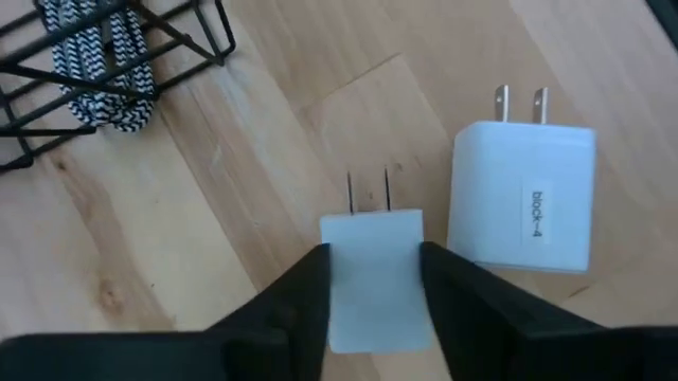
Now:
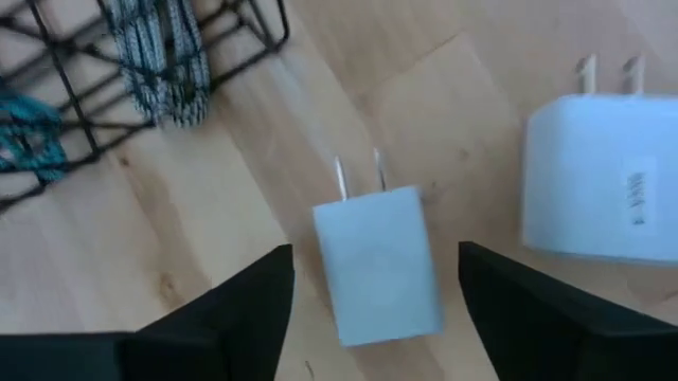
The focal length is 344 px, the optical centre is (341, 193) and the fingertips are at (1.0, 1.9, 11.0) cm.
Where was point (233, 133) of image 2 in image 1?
[177, 139]
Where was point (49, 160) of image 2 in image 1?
out of view
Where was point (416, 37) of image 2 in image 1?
[357, 56]
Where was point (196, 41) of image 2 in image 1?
[140, 51]
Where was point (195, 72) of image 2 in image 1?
[138, 81]
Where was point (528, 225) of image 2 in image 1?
[453, 235]
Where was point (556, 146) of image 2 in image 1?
[473, 165]
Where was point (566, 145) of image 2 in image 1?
[480, 165]
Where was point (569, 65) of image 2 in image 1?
[491, 89]
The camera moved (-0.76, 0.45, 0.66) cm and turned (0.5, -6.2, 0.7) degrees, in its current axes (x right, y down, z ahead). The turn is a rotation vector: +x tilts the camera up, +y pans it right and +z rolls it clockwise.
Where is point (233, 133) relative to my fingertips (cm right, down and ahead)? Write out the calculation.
In image 1: (177, 139)
Lens distortion: small
With the camera's turn undone = (177, 139) rotated by (-0.5, 6.2, -0.7) degrees = (220, 146)
Disparity in x = 220 − 233 = -13 px
Pixels from centre = 220 − 341 = -121 px
Depth = (focal length × move right − pixels from centre × move ahead) / disparity = (344 × (-0.76) − (-121) × 0.66) / (-13) = (-261.44 − (-79.86)) / (-13) = -181.58 / (-13) = 14.0 cm
Right of the camera = (x − centre x) × depth / focal length = (233 − 341) × 14.0 / 344 = -4.4 cm
Down from the camera = (y − centre y) × depth / focal length = (133 − 193) × 14.0 / 344 = -2.4 cm
From the fingertips = (right, down, depth) − fingertips = (-4.4, -2.4, 14.0) − (1.0, 1.9, 11.0) = (-5.4, -4.3, 3.0) cm
Between the fingers? no
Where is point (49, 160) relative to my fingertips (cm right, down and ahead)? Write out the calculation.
In image 1: out of view, so can't triangulate
Depth by eye ≈ 13.4 cm
Right of the camera ≈ -11.6 cm
Down from the camera ≈ -1.3 cm
From the fingertips = (right, down, depth) − fingertips = (-11.6, -1.3, 13.4) − (1.0, 1.9, 11.0) = (-12.6, -3.2, 2.4) cm
Between the fingers? no
